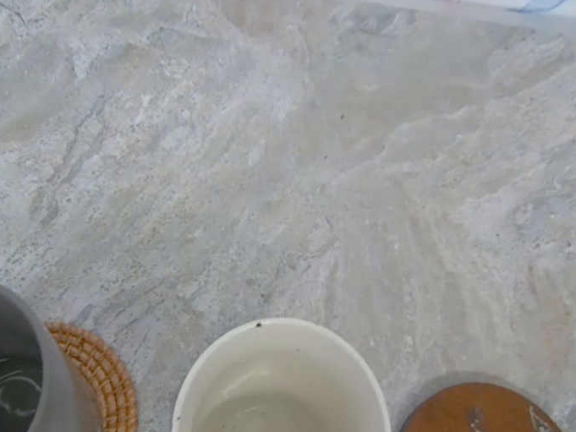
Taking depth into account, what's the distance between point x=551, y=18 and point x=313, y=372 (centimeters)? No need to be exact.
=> 40 cm
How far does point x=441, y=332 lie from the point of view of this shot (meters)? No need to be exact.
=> 0.35 m
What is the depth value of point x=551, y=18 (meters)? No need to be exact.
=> 0.50 m
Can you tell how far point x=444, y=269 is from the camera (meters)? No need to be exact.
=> 0.37 m
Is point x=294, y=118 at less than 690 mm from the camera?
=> yes
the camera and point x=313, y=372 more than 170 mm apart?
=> yes
